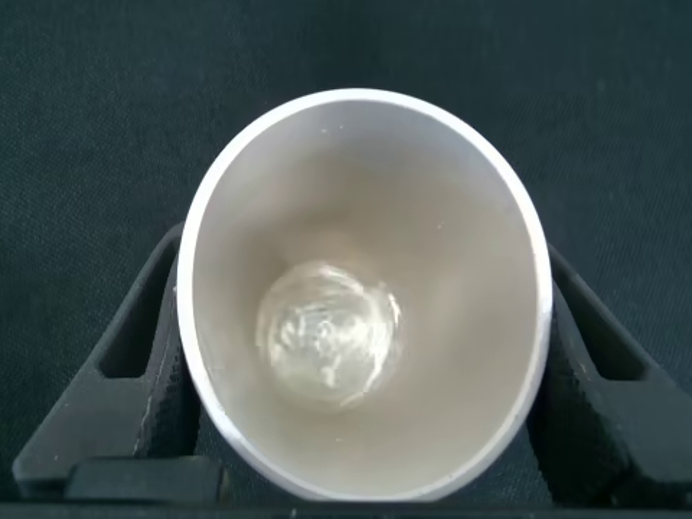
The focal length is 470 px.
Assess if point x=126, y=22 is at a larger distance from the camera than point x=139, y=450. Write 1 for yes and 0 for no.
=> 1
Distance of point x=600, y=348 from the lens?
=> 3.5 inches.
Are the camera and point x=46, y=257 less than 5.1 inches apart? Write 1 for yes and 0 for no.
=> 0
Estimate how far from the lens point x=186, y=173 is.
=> 7.4 inches.
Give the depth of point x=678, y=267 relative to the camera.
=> 8.2 inches.
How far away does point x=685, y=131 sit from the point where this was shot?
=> 8.8 inches.
